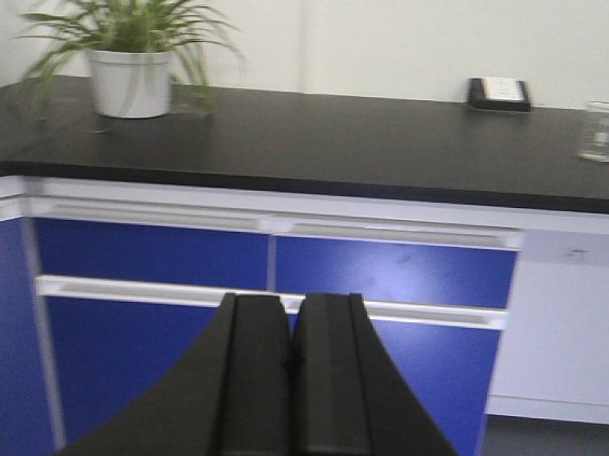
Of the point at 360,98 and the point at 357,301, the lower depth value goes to the point at 357,301.
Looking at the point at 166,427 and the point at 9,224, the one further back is the point at 9,224.
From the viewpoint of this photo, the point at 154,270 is 89.0 centimeters away.
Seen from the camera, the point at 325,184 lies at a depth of 79.5 centimeters.
